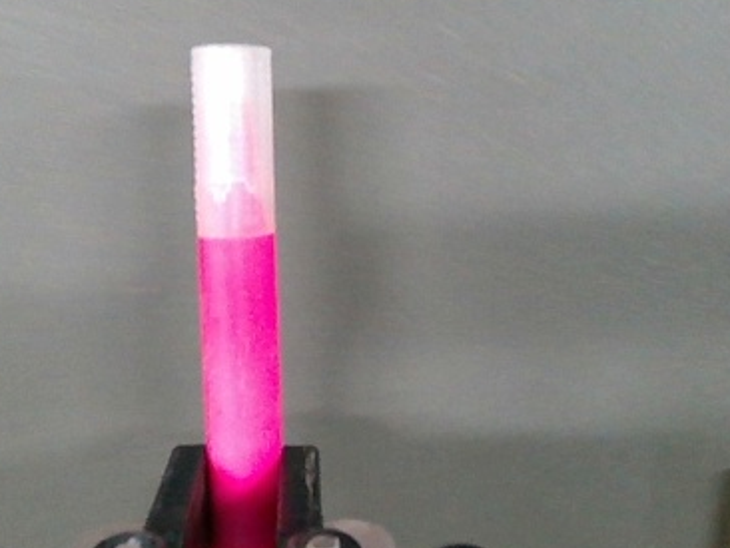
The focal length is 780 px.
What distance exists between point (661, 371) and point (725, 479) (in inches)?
1.33

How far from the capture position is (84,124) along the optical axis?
0.180 meters

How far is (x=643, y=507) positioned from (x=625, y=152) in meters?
0.091

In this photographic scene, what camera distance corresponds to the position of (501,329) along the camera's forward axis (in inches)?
7.67

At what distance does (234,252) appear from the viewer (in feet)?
0.453

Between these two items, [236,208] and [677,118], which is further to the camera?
[677,118]

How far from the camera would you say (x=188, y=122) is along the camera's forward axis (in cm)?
18.1

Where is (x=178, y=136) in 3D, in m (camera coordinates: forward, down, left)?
(0.182, -0.033, 0.045)

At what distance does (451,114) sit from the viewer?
183 mm

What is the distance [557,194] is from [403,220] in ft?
0.121

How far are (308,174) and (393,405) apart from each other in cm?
6.2

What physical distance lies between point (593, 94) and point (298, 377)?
0.323ft

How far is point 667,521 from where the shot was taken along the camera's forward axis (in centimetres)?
20.7

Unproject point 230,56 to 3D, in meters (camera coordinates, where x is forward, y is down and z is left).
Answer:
(0.134, -0.039, 0.024)

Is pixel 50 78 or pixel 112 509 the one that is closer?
pixel 50 78

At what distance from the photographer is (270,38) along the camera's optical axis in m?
0.178

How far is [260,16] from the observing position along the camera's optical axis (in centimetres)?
17.6

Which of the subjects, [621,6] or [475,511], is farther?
[475,511]

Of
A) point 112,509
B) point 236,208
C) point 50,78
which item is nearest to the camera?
point 236,208

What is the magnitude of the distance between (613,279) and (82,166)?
132 millimetres

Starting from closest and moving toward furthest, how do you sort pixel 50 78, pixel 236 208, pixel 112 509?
pixel 236 208 < pixel 50 78 < pixel 112 509

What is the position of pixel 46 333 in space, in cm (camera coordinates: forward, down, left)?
(19.1, 1.5, 8.1)

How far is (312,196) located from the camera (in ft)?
0.610
